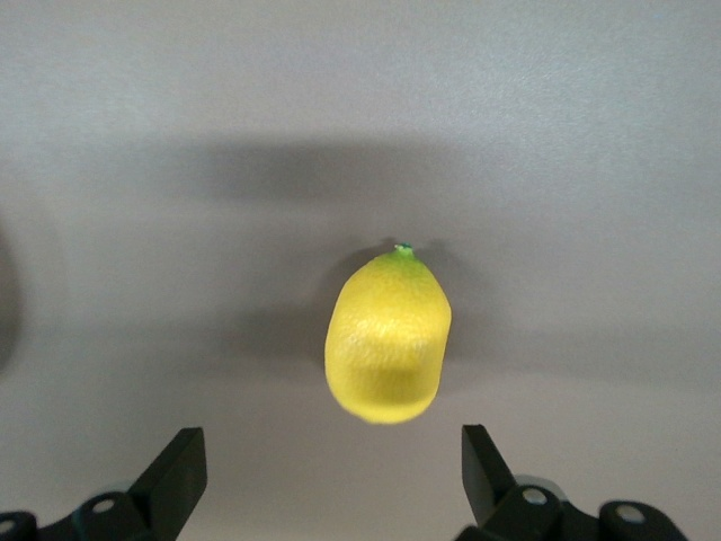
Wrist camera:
the spot at pixel (x=174, y=372) depth: 28.4 cm
nearer the camera, the spot at pixel (x=220, y=471) or the spot at pixel (x=506, y=493): The spot at pixel (x=506, y=493)
measured depth of the spot at pixel (x=464, y=467): 14.5 cm
